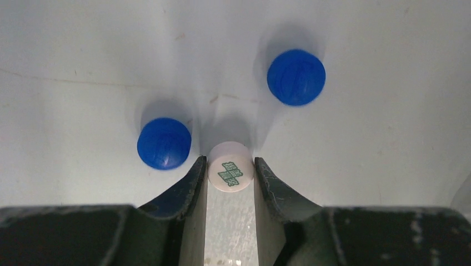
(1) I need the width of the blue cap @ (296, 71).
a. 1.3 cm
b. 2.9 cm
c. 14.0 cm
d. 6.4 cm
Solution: b.
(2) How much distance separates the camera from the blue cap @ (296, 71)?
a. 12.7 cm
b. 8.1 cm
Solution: a.
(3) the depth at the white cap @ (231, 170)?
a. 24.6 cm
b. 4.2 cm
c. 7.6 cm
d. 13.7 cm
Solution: d.
